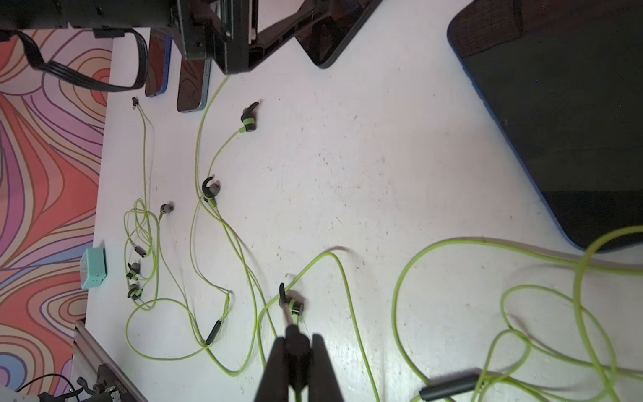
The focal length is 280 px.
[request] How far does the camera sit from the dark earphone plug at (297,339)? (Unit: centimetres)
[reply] 9cm from the camera.
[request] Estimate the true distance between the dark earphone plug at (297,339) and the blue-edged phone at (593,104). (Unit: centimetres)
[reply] The distance is about 18cm.
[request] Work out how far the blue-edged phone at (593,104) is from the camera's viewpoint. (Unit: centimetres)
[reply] Somewhere near 15cm.
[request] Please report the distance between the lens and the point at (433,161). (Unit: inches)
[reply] Around 8in.
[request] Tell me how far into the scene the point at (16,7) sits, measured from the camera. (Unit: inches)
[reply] Close to 5in.
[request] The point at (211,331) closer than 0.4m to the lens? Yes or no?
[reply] Yes.
